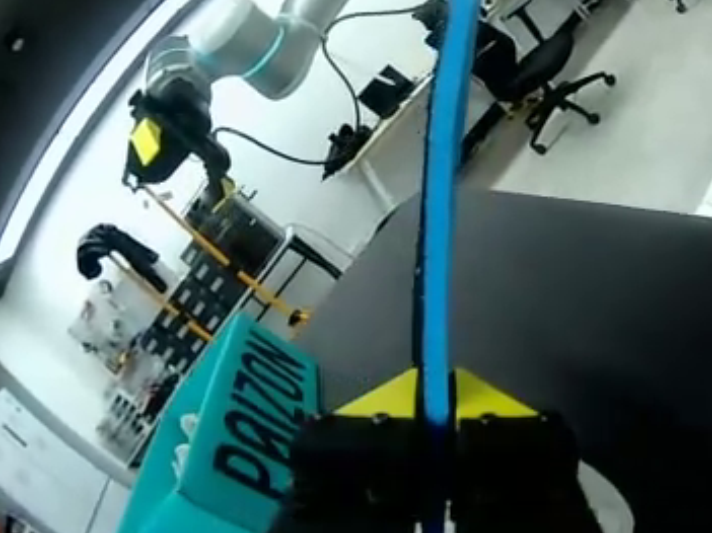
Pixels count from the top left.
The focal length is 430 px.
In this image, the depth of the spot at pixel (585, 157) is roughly 6 ft.
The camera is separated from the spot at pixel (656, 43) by 6 ft.
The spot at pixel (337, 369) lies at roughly 2 ft from the camera.
